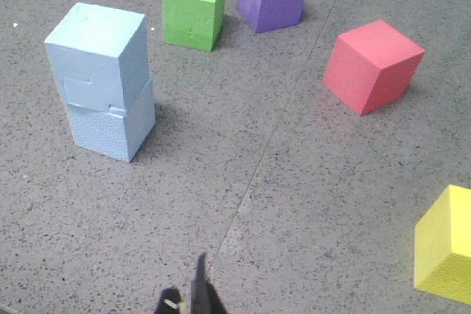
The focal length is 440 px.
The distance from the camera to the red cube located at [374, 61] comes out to 42.4 cm.
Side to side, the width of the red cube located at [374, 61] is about 9.0 cm.
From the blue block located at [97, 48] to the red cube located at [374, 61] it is 26.4 cm.
